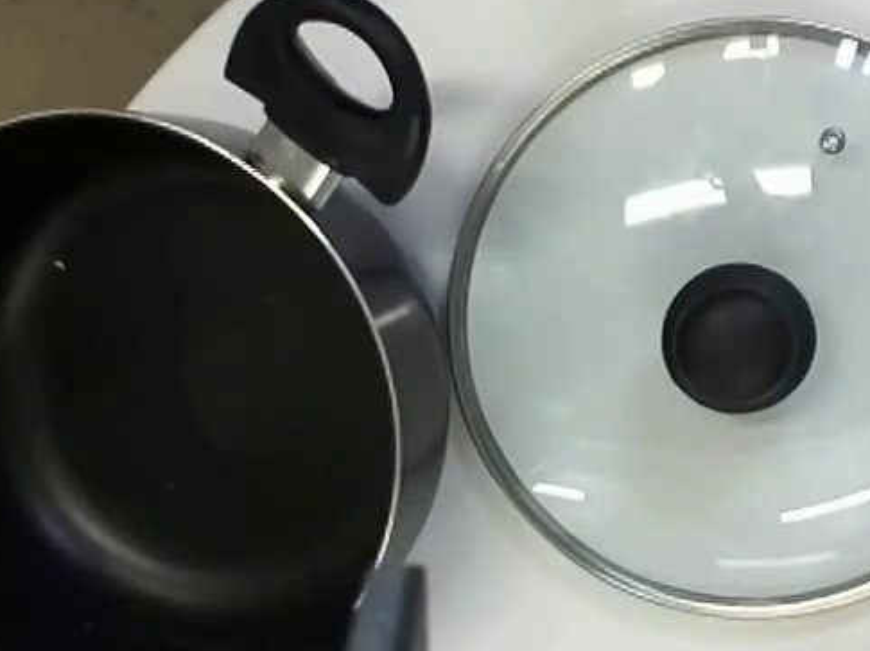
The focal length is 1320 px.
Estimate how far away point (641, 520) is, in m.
0.587
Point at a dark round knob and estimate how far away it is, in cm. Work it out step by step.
Location: (736, 327)
Opposite edges: (662, 338), (815, 338)
Span in pixels = 815 - 662 = 153 px
True span: about 5.9 cm
Depth = focal length * true span / span in pixels = 1320 * 5.9 / 153 = 50.9 cm
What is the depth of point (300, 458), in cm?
61.2
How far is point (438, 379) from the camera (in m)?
0.547
